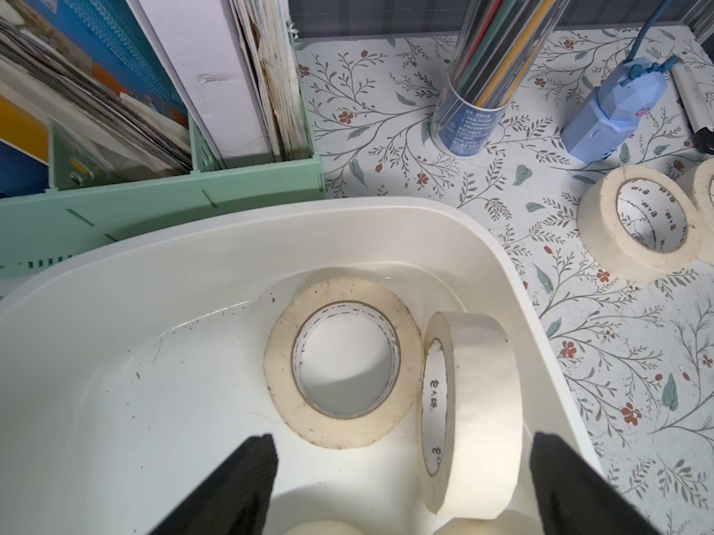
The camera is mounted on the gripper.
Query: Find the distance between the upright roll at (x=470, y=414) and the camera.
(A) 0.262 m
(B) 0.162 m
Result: B
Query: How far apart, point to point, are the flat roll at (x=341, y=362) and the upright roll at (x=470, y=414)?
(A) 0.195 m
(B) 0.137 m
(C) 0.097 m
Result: B
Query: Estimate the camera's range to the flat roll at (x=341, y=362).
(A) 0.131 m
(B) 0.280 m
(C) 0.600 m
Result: B
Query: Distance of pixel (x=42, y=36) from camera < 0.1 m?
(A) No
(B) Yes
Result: A
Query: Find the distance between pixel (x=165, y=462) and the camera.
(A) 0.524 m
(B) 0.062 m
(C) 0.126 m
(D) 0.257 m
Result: D
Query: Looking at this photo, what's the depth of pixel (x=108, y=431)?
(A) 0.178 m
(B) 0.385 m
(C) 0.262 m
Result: C
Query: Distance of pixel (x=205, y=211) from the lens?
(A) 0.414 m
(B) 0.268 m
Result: B
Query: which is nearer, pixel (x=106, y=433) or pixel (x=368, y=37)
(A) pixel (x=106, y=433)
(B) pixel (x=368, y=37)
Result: A
